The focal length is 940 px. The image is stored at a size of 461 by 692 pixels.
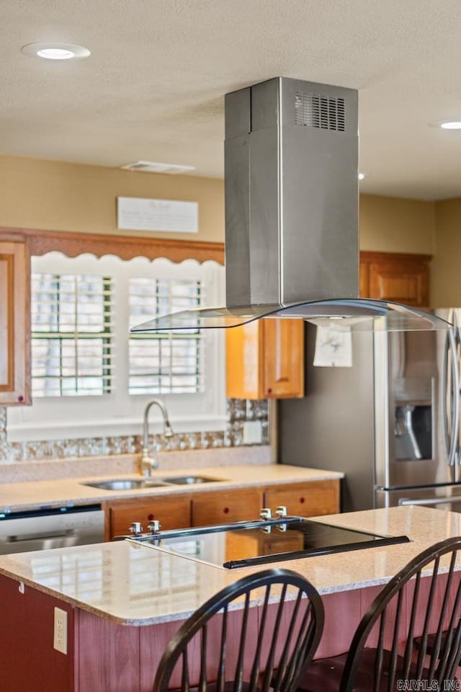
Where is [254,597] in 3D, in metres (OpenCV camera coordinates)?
(0.06, 0.66, 2.44)

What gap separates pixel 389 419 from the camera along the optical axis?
5105mm

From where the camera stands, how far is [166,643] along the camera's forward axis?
8.59ft

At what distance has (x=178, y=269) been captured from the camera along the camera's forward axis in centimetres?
549

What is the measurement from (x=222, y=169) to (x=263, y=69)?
6.12 feet

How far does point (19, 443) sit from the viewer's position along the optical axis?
194 inches

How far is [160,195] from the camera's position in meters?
5.23

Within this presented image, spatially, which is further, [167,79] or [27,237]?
[27,237]

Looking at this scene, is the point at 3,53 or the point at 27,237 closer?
the point at 3,53

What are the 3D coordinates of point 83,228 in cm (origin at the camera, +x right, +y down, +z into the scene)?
(-78, -63, 497)

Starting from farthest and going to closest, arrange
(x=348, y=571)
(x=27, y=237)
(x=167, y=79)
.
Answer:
(x=27, y=237) > (x=167, y=79) > (x=348, y=571)

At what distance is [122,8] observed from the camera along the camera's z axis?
2.70 meters

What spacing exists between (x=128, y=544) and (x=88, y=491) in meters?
1.37

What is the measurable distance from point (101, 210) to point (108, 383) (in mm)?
970

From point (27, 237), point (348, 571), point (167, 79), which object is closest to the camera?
point (348, 571)

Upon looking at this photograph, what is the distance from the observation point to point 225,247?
11.5 feet

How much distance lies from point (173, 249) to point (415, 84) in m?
2.10

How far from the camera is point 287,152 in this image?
334 cm

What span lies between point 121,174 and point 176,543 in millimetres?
2482

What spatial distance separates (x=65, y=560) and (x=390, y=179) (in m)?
3.31

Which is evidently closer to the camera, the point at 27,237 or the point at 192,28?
the point at 192,28

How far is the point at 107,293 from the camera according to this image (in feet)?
17.1

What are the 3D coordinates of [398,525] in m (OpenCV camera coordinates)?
(0.65, 0.70, 3.64)
